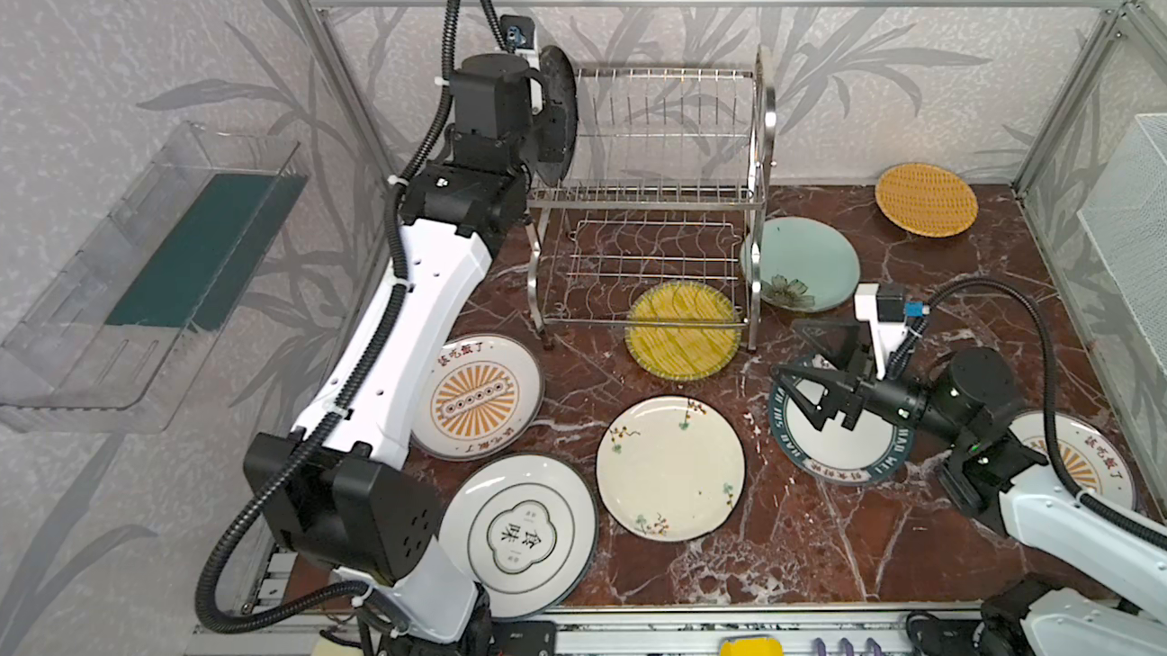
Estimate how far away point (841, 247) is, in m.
1.14
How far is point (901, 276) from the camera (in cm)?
112.4
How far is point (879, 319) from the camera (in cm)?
66.1
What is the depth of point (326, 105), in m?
1.07
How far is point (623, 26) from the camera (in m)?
1.04
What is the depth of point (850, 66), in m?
1.10
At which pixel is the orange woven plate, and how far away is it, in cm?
(929, 202), 121.3 cm
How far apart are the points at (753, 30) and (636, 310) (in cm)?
48.2
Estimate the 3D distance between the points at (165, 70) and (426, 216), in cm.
46.8
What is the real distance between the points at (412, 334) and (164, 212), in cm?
48.2
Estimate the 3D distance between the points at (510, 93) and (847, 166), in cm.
85.1
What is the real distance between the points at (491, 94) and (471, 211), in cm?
9.7
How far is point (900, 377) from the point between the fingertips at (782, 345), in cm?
12.7
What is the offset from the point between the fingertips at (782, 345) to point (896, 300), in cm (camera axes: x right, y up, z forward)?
9.9, 5.8, -8.4
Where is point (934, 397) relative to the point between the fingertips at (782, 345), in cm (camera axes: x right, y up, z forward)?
13.5, -3.7, -8.7
